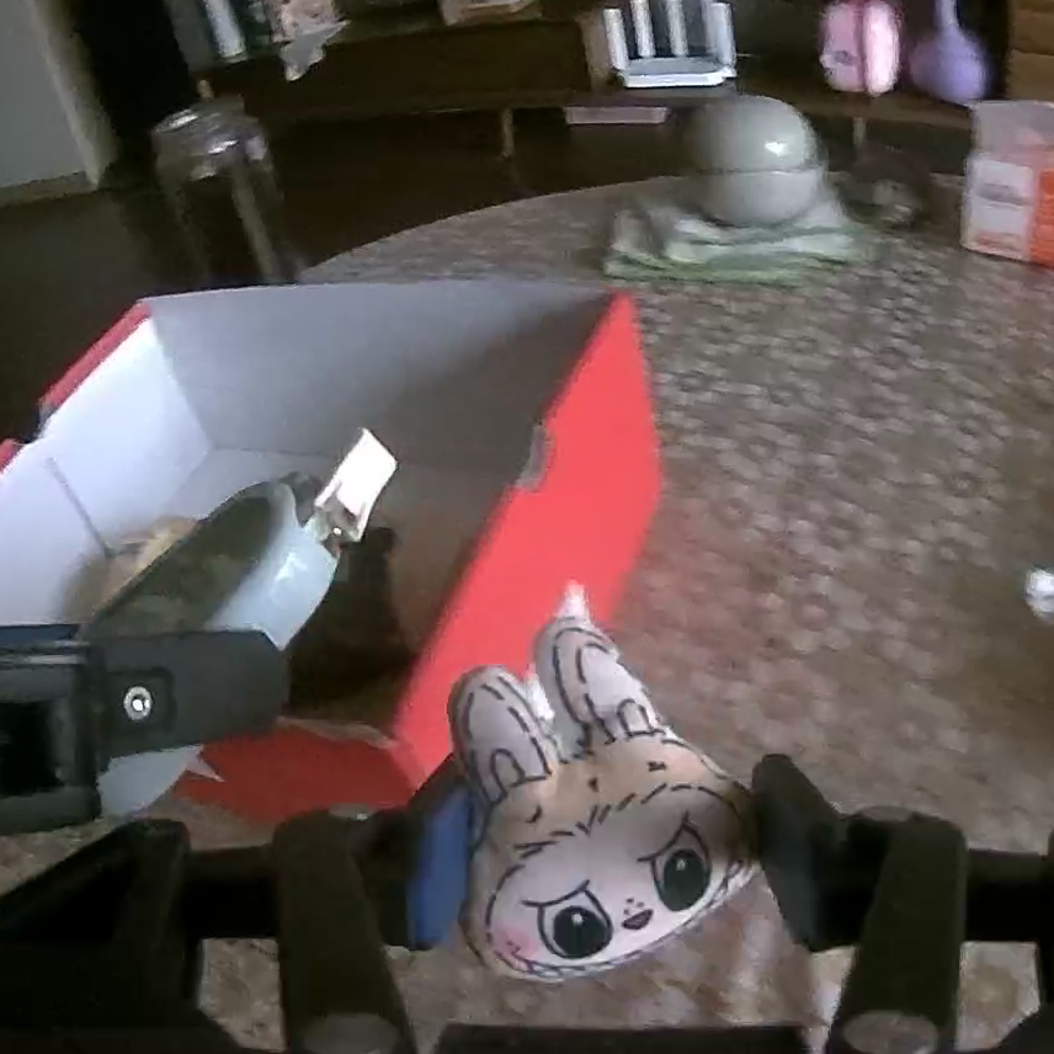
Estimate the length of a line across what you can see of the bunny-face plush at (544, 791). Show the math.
True size ≈ 4.7 cm
Edges: (458, 687), (665, 938)
Size in pixels = √((665 - 458)² + (938 - 687)²) = 325 px
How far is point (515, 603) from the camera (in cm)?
28.5
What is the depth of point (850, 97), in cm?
160.9
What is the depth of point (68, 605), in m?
0.411
